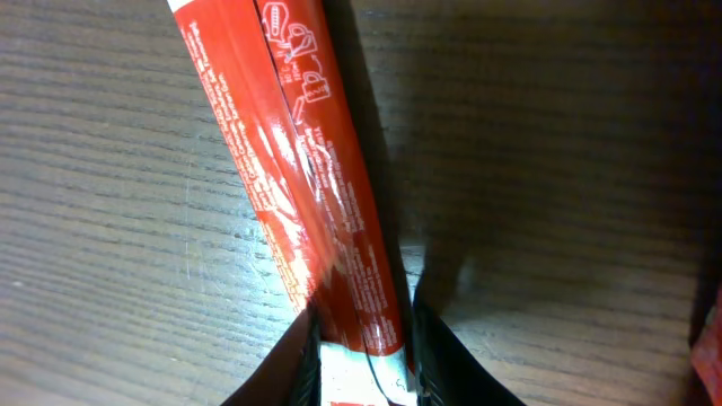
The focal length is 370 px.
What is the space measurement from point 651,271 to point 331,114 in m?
0.078

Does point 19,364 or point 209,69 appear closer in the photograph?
point 209,69

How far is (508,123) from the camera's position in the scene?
7.5 cm

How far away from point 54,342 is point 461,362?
14.6cm

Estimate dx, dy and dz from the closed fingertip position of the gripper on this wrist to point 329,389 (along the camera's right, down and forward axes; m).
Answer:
(-0.007, 0.015, 0.002)

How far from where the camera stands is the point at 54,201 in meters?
0.107

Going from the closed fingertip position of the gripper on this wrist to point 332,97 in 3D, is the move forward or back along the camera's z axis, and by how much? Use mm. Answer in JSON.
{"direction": "back", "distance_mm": 21}

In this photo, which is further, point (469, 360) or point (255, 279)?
point (255, 279)

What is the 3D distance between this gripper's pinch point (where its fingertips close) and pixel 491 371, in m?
0.038

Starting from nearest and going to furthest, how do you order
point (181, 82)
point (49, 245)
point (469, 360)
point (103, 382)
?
1. point (469, 360)
2. point (181, 82)
3. point (49, 245)
4. point (103, 382)

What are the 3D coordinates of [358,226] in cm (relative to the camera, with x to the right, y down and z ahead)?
(0.0, 0.6, 8.1)

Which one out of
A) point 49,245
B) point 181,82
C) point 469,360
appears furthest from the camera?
point 49,245

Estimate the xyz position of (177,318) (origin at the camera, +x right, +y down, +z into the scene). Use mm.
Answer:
(-57, 37, 114)

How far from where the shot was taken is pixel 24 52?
0.298 ft

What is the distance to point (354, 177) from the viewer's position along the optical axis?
0.079m

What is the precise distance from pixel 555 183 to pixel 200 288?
0.098m

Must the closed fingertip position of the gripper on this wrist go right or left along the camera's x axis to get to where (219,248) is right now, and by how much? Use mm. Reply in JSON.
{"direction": "left", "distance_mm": 38}

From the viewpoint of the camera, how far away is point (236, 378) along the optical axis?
119 millimetres

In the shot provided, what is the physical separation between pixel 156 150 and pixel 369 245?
6.0cm

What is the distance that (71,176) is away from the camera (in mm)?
102

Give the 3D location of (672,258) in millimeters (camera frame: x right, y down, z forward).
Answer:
(68, 12, 78)

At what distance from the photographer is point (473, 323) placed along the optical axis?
93mm

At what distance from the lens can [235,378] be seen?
119mm

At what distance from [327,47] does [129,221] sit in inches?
3.00

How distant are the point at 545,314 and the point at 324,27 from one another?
0.083 meters

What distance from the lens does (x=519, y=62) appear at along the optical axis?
70 mm

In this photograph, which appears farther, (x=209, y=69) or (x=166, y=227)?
(x=166, y=227)
